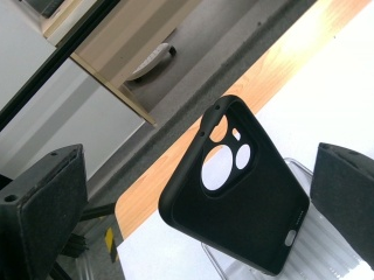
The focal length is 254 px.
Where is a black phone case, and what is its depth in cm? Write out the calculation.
Location: (236, 189)
Endpoints: (213, 246), (271, 139)
Size in pixels = √((271 − 213)² + (246 − 139)²) = 122 px
Real size ≈ 7.8 cm
Depth = focal length × real size / size in pixels = 254 × 7.8 / 122 = 16.2 cm
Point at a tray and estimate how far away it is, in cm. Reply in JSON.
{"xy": [326, 263], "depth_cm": 20.9}
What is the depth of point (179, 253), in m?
0.298
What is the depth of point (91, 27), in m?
0.844
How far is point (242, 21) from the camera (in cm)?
155.4
